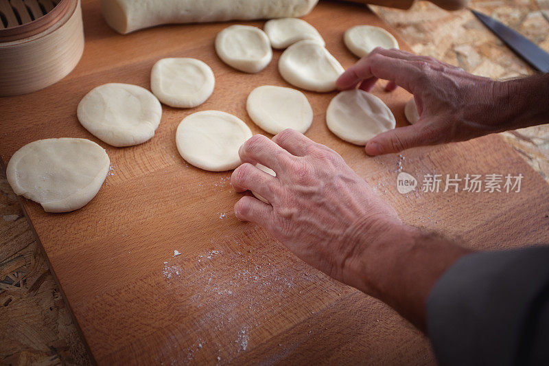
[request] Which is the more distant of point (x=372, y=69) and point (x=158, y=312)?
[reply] point (x=372, y=69)
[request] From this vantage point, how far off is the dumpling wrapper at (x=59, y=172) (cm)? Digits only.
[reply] 45.6
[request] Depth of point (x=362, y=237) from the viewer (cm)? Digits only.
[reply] 39.6
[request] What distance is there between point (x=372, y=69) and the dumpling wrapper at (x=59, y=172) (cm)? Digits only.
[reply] 31.2
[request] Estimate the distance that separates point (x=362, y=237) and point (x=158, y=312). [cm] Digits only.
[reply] 16.4
